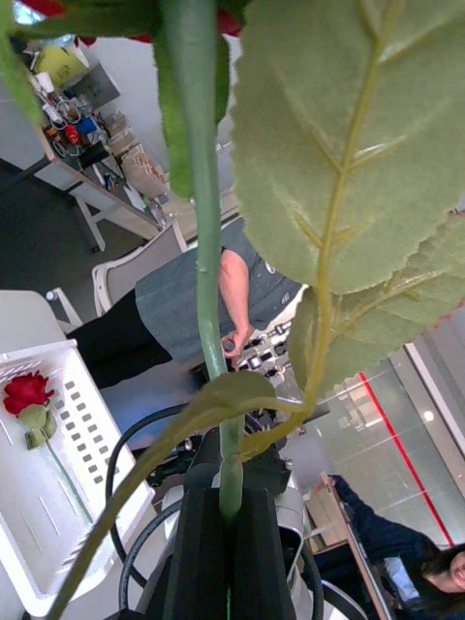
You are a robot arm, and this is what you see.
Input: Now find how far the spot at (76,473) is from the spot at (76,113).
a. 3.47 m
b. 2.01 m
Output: b. 2.01 m
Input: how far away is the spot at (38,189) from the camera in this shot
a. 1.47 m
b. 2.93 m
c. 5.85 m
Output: b. 2.93 m
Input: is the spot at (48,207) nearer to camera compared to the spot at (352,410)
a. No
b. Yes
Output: b. Yes
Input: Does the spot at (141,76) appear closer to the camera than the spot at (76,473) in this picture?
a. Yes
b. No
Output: b. No
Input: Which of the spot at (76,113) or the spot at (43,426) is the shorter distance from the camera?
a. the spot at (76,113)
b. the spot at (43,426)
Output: b. the spot at (43,426)
